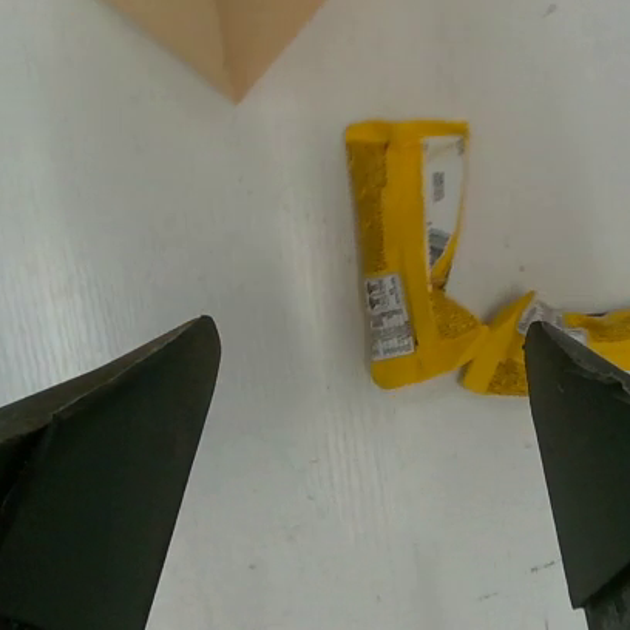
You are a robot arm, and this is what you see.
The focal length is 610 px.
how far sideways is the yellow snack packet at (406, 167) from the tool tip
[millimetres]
11 to the right
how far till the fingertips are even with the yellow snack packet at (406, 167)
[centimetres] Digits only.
15.0
